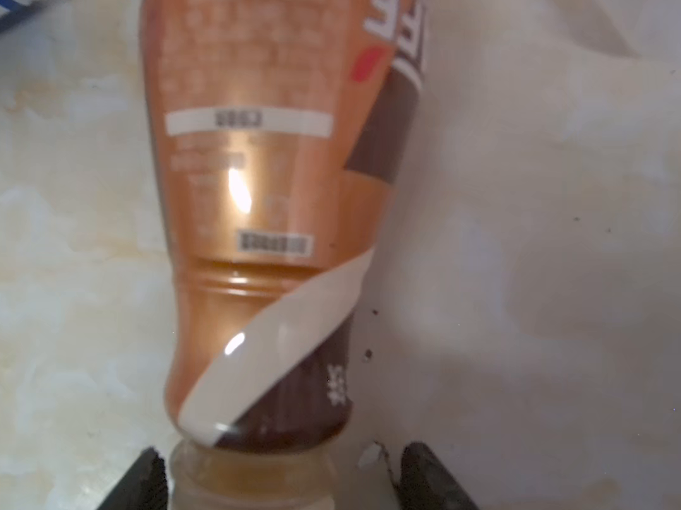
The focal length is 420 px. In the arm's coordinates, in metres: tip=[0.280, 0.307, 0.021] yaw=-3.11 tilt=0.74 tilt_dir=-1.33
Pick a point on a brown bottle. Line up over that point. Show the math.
Brown bottle: at (283, 129)
Going straight down, the gripper lands at: (282, 459)
Gap right in the picture ≈ 0.010 m
Gap up in the picture ≈ 0.055 m
Picture right, in the arm's axes = (cos(yaw), sin(yaw)) = (cos(-3.11), sin(-3.11)) = (-1.000, -0.032)
Picture up, in the arm's axes = (-sin(yaw), cos(yaw)) = (0.032, -1.000)
Move = gap right * picture right + gap up * picture up = 0.010 * (-1.000, -0.032) + 0.055 * (0.032, -1.000) = (-0.008, -0.055) m
Goal = tip + move = (0.280, 0.307) + (-0.008, -0.055) = (0.272, 0.252) m
Distance to move = sqrt((-0.008)^2 + (-0.055)^2) = 0.056 m
Lined up before the move (within 0.02 m)? 0.056 >= 0.02, so no
